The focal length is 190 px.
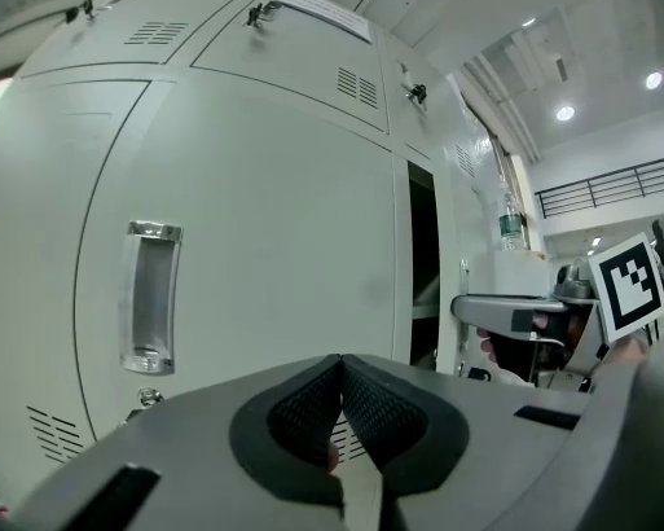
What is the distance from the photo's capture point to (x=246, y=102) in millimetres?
144

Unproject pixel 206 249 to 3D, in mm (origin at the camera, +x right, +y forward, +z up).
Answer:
(-91, 127, 11)

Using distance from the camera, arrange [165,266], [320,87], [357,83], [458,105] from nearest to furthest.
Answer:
[165,266] → [320,87] → [357,83] → [458,105]

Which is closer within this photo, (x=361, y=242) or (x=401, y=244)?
(x=361, y=242)

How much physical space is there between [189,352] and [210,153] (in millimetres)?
153

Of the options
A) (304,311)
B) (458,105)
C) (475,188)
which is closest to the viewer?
(304,311)

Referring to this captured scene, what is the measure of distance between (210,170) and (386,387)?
0.597 feet

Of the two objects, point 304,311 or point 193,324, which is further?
point 304,311

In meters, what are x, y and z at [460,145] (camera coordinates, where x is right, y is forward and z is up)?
(0.282, 0.341, 0.264)

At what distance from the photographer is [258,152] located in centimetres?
14.9

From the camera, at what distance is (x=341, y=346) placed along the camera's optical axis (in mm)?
170

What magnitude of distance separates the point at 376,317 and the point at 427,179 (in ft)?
0.711

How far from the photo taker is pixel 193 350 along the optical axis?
0.116 meters

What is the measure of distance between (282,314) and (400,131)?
0.289 m

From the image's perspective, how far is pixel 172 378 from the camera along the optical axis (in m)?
0.106

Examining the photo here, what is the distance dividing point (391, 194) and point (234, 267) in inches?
7.25

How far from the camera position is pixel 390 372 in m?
0.084

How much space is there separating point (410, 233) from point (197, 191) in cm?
22.3

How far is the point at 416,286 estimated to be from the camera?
22.2 centimetres

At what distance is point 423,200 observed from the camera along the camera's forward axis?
0.246 m

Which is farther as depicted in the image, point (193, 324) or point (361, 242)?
point (361, 242)

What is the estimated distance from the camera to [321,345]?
0.162m

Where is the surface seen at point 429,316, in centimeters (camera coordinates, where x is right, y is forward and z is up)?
(12.4, 23.1, -6.6)
